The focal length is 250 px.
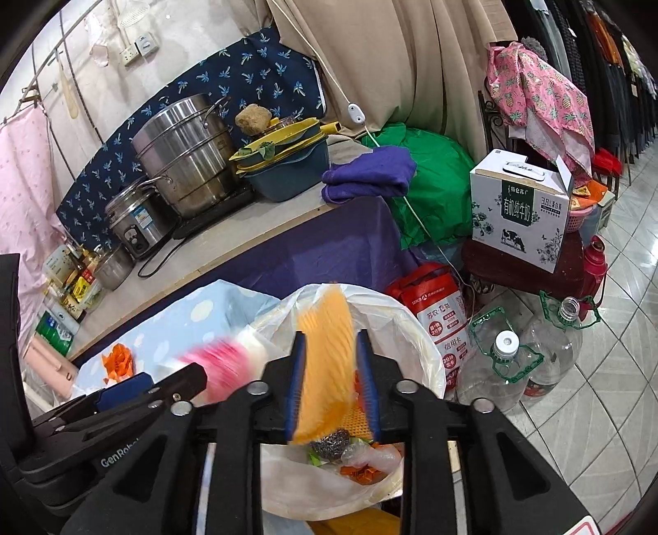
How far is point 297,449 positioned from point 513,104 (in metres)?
1.06

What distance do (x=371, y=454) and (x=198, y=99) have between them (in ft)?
2.84

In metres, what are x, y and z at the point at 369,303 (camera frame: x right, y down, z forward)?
(0.040, 0.028, 0.262)

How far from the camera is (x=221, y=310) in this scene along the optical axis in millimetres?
420

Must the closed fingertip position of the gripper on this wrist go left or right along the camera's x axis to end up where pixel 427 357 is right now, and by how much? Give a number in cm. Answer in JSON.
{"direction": "right", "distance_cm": 8.2}

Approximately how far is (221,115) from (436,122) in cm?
80.2

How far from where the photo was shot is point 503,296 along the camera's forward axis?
97.8 centimetres

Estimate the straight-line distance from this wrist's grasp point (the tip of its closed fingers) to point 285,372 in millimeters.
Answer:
45

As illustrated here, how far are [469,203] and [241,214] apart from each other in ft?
1.98

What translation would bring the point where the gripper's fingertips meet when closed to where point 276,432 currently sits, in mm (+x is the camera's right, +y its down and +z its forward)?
(-17, 9, -66)

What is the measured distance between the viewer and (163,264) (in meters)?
0.62

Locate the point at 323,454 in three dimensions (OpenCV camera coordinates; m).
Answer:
(-0.011, 0.278, 0.328)

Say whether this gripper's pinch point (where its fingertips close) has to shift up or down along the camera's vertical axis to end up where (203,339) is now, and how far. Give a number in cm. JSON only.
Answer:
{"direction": "down", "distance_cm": 6.6}

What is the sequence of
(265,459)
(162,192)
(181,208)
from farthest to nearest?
1. (181,208)
2. (162,192)
3. (265,459)

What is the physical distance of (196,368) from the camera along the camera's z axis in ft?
0.45

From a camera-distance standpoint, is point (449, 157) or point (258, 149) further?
point (449, 157)

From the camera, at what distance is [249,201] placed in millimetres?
660

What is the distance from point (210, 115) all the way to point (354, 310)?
2.046ft

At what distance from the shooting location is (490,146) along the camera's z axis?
74.7cm

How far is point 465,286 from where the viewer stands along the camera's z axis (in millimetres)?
849

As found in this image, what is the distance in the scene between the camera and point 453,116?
2.452ft

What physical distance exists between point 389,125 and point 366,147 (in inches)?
8.09

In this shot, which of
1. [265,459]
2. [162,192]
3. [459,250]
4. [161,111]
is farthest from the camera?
[459,250]

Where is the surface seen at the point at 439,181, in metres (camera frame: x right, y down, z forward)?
(0.281, -0.246, 0.584)

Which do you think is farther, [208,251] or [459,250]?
[459,250]

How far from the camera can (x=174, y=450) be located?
4.6cm
